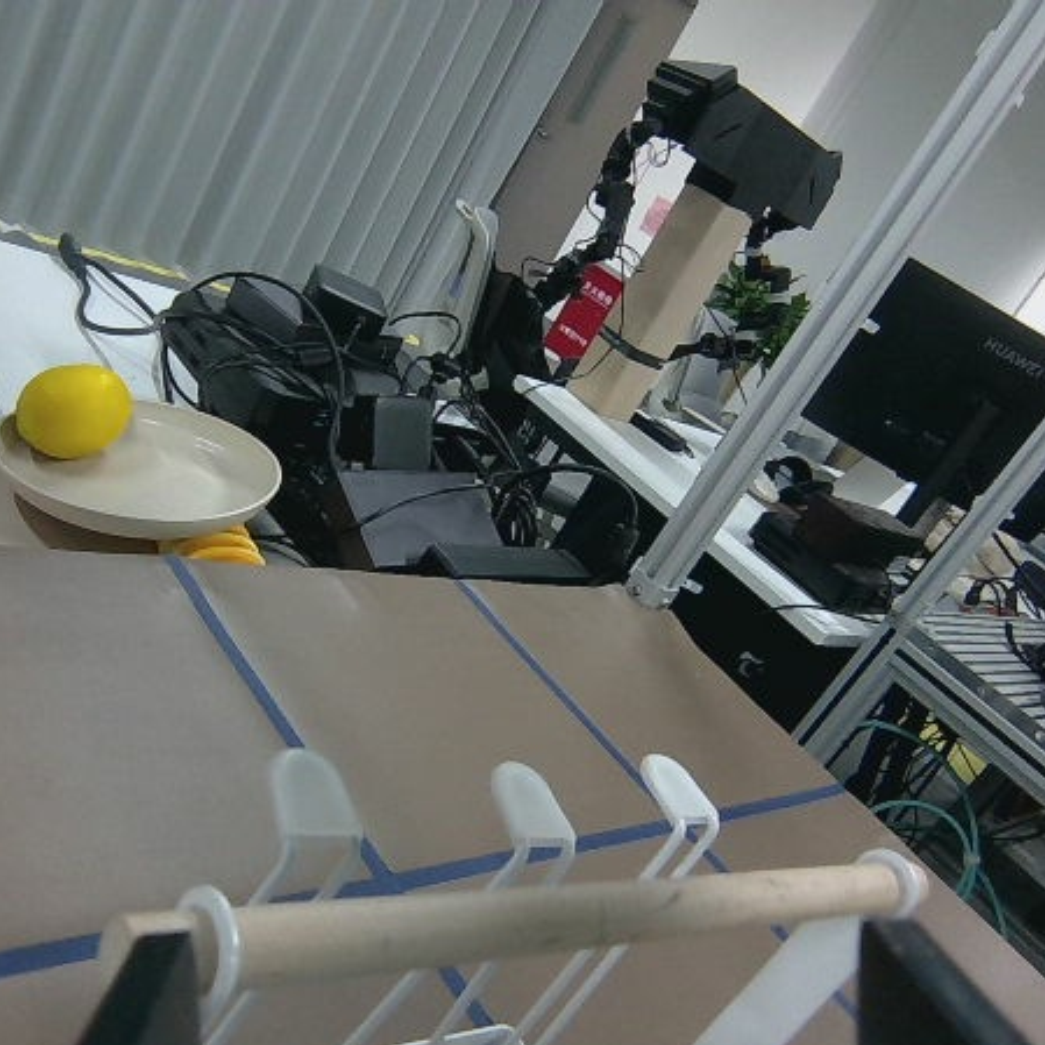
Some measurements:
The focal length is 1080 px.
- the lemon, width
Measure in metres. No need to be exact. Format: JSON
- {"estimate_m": 0.08}
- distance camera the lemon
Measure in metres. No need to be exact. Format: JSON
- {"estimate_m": 0.75}
